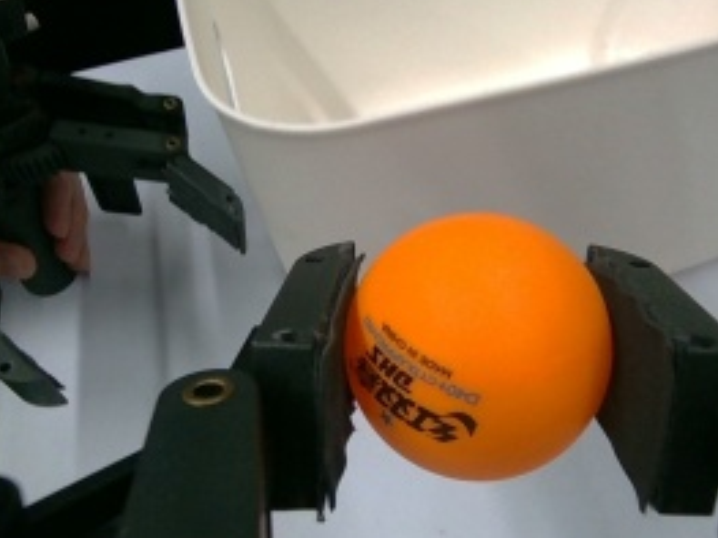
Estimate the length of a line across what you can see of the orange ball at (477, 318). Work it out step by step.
True size ≈ 3.8 cm
Endpoints: (477, 214), (477, 479)
Apparent size = 479 - 214 = 265 px
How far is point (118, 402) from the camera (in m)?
0.264
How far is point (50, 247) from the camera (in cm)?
27.3
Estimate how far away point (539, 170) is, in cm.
17.9
